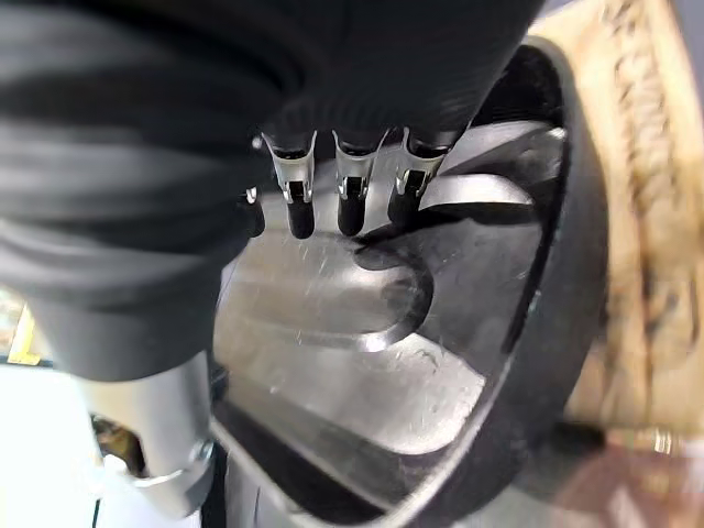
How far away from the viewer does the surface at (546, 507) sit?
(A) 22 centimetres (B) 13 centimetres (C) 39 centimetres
(B) 13 centimetres
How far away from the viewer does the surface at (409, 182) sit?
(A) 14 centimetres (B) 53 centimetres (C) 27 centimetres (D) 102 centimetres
(A) 14 centimetres
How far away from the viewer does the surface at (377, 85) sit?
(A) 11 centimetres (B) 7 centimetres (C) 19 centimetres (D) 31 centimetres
(B) 7 centimetres
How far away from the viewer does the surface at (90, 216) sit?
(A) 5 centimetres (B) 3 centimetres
(A) 5 centimetres
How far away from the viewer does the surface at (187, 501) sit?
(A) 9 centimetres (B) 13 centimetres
(A) 9 centimetres
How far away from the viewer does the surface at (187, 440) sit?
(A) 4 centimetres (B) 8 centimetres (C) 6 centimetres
(B) 8 centimetres
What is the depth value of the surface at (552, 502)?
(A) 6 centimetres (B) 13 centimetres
(B) 13 centimetres
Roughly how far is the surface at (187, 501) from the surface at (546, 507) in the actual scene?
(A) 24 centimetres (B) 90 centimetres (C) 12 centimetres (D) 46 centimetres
(C) 12 centimetres
